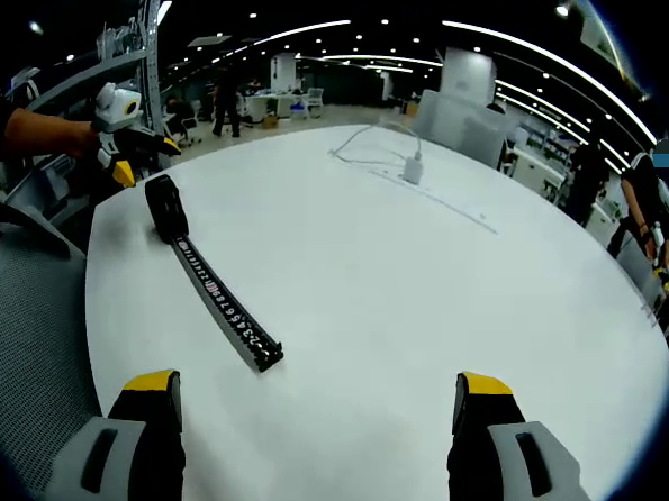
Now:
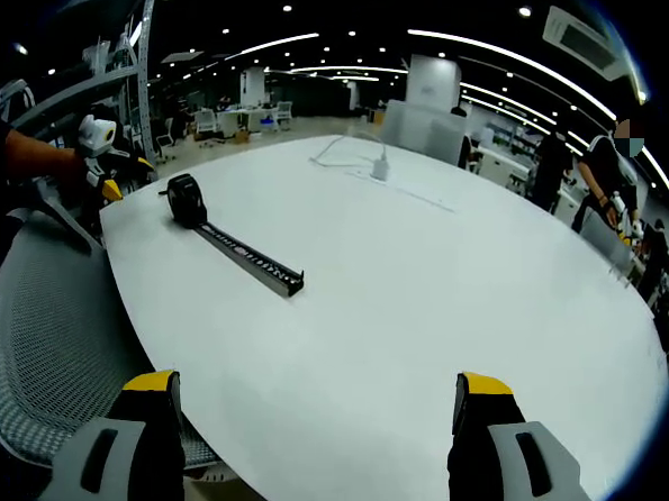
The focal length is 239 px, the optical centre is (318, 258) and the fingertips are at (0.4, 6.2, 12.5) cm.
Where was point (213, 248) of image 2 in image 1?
[182, 272]
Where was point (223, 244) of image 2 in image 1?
[192, 269]
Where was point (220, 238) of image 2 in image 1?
[192, 260]
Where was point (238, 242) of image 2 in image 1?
[210, 266]
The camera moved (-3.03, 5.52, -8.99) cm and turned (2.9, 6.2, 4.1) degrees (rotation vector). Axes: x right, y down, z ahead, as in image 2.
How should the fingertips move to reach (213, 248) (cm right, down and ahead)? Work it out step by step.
Match in image 1: (182, 272)
Lens distortion: too large to triangulate
Depth by eye ≈ 31.9 cm
Right of the camera ≈ -15.1 cm
Down from the camera ≈ -1.4 cm
From the fingertips = (right, down, depth) - fingertips = (-15.1, -1.4, 31.9) - (0.4, 6.2, 12.5) = (-15.5, -7.6, 19.4) cm
If I closed now, would that point be between the fingertips? no
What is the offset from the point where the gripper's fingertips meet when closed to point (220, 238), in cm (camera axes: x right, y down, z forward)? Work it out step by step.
Match in image 1: (192, 260)
Lens distortion: too large to triangulate
Depth by eye ≈ 32.5 cm
Right of the camera ≈ -14.2 cm
Down from the camera ≈ -2.9 cm
From the fingertips = (right, down, depth) - fingertips = (-14.2, -2.9, 32.5) - (0.4, 6.2, 12.5) = (-14.6, -9.1, 20.0) cm
If I closed now, would that point be between the fingertips? no
